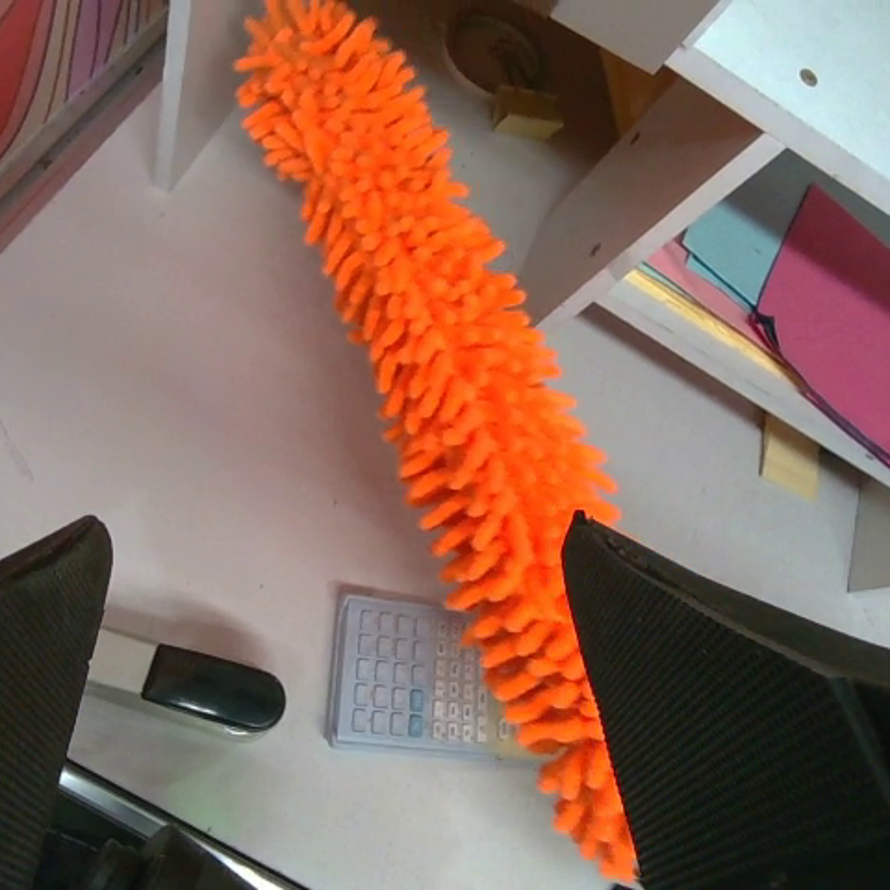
[request] So is the calculator left of the fingers, or right of them? Return JSON.
[reply] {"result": "right"}
